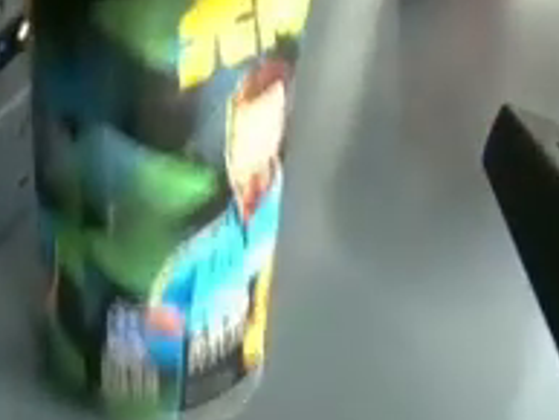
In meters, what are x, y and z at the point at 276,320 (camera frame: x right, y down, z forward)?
(-0.003, 0.035, 0.307)

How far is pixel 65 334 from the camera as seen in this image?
251 mm

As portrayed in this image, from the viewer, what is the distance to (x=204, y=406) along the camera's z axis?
26.2 centimetres

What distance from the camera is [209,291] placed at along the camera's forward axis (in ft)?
0.770

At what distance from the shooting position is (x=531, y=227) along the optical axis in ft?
0.418

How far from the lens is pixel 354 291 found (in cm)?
32.2

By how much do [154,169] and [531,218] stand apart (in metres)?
0.099

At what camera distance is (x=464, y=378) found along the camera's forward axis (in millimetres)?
298

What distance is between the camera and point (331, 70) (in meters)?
0.435

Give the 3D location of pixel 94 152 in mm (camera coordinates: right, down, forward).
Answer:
(-41, -12, 206)

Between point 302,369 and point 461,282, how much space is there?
0.068 metres

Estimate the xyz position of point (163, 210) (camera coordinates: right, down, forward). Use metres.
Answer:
(-0.026, 0.000, 0.214)

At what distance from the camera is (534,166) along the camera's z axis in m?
0.126

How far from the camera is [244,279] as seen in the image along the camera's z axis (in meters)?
0.242
